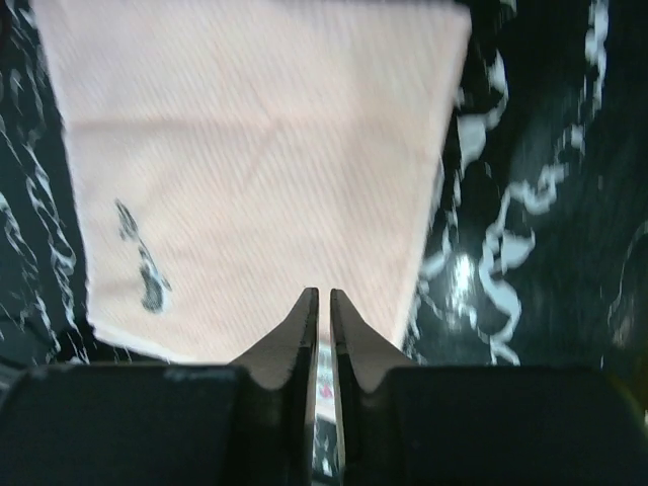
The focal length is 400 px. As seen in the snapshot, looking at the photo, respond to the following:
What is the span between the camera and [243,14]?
0.206 meters

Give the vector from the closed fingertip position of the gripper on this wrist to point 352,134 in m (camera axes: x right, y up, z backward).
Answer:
(0.015, 0.079, -0.061)

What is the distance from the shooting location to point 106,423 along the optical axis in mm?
31

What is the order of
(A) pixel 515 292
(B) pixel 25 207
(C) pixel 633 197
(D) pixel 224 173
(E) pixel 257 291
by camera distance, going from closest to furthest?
(C) pixel 633 197, (A) pixel 515 292, (D) pixel 224 173, (E) pixel 257 291, (B) pixel 25 207

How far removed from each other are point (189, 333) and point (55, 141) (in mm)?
169

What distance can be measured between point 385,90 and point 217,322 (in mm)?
193

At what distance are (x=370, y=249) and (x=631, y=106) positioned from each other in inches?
5.36

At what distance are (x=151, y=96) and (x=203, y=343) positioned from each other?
6.89 inches

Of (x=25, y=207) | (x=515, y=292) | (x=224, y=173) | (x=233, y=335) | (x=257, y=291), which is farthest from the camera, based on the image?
(x=25, y=207)

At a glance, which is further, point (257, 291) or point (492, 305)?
point (257, 291)

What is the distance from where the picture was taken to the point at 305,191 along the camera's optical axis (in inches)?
9.05

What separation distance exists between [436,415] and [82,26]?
0.304 metres

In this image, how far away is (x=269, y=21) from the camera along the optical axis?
7.97 inches

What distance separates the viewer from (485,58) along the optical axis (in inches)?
7.05

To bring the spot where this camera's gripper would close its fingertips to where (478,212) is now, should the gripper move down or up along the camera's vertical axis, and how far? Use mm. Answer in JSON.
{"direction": "up", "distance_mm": 37}

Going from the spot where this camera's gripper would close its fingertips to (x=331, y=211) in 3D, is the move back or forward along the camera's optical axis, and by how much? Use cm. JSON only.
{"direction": "forward", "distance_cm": 7.9}

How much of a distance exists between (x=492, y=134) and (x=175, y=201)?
19.6 centimetres

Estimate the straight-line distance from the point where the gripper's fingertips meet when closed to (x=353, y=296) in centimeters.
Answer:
9.4

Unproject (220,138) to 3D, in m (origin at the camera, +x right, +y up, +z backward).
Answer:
(-0.065, 0.065, -0.237)

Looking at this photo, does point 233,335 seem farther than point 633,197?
Yes

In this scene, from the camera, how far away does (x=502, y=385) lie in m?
0.033

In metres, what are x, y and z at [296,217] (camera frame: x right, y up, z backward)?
(-0.019, 0.018, -0.237)

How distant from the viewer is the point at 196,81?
22.9 cm

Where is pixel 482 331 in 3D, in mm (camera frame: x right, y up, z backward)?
(87, -47, -222)

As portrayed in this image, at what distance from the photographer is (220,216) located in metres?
0.254

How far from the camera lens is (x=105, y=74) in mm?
249

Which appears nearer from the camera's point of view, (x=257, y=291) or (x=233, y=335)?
(x=257, y=291)
